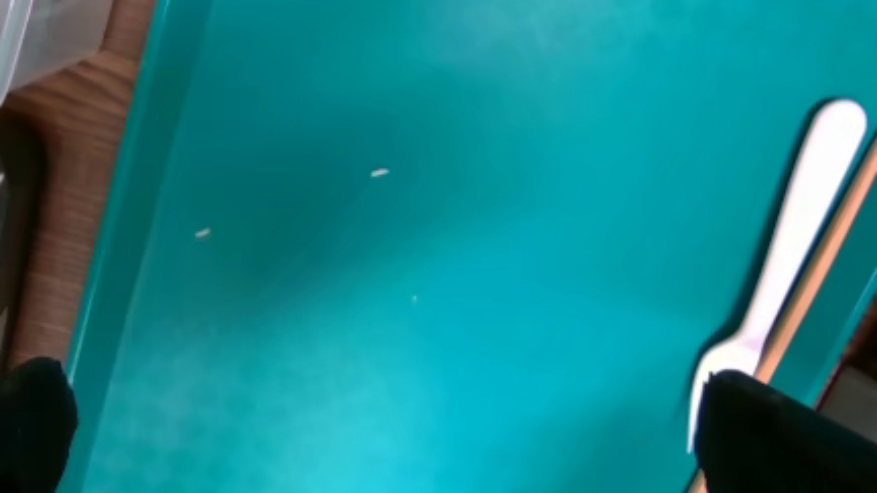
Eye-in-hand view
- the teal tray at pixel column 532, row 1 vert. offset from the tool axis, wrist cam: Up: 0.017 m.
- fingertips to the teal tray at pixel column 532, row 1 along approach axis: 0.180 m.
- the teal tray at pixel column 532, row 1 sideways distance from gripper: Right: 0.055 m.
